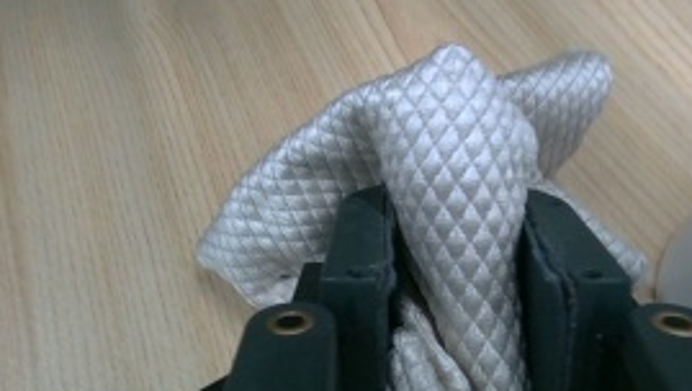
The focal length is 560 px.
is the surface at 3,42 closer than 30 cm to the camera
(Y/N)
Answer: Y
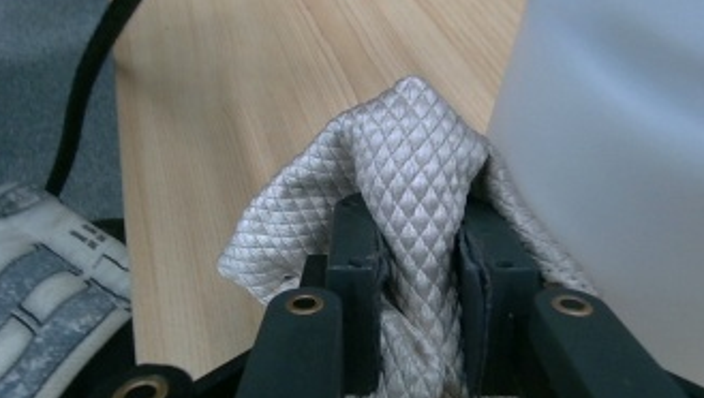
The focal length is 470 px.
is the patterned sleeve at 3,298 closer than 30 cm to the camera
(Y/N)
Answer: Y
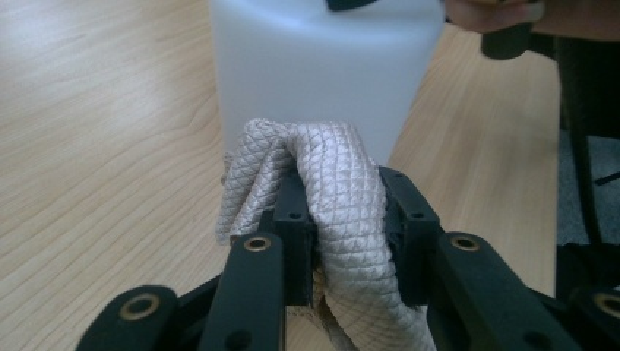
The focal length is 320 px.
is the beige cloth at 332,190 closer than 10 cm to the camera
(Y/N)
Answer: Y
